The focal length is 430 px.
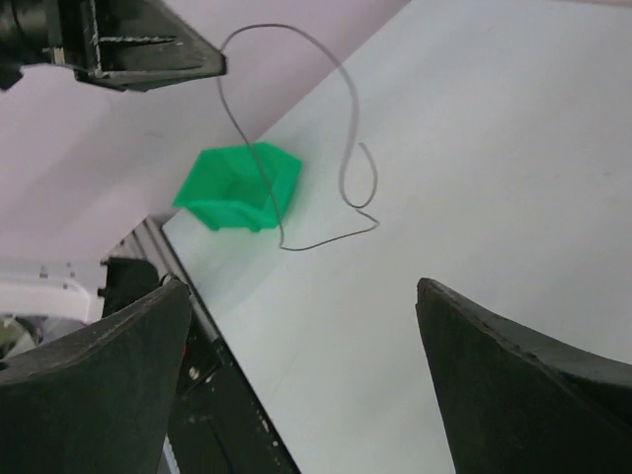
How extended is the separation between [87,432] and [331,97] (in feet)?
2.479

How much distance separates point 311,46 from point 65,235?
595 mm

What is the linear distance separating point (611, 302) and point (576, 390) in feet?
1.320

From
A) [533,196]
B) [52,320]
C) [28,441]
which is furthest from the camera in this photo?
[52,320]

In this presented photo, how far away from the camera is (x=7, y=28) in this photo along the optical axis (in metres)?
0.278

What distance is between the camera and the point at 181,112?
77.1 centimetres

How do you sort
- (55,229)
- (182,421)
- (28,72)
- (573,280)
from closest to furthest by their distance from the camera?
1. (573,280)
2. (182,421)
3. (28,72)
4. (55,229)

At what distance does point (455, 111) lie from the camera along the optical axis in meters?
0.611

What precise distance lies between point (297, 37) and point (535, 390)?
854 millimetres

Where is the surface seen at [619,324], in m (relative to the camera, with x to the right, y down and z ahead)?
(0.268, 0.077, 0.379)

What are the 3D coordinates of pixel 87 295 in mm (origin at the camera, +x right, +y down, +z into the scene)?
(-264, 68, 479)

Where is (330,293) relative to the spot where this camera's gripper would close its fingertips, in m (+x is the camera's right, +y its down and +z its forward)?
(0.022, 0.054, 0.388)

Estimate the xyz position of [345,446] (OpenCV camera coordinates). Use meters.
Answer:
(0.029, 0.212, 0.427)

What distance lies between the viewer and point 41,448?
6.4 centimetres

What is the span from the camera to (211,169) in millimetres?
724

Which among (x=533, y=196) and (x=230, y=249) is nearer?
(x=533, y=196)

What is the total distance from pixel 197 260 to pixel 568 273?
51.8 centimetres

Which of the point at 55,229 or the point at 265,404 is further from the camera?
the point at 55,229

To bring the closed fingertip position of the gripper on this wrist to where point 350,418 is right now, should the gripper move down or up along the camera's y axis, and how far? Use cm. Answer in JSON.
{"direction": "down", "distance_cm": 17.1}

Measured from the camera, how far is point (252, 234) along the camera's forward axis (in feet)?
2.182

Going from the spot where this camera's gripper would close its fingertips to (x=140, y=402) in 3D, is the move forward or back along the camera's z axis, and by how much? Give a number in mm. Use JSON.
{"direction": "back", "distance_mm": 46}

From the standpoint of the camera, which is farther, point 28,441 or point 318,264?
point 318,264

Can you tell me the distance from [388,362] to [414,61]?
1.675 ft

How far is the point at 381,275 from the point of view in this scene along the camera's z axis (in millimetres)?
518

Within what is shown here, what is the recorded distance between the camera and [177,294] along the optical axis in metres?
0.132

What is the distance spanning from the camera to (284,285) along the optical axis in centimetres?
57.9

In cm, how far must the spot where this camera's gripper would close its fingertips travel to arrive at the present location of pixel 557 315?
35.1
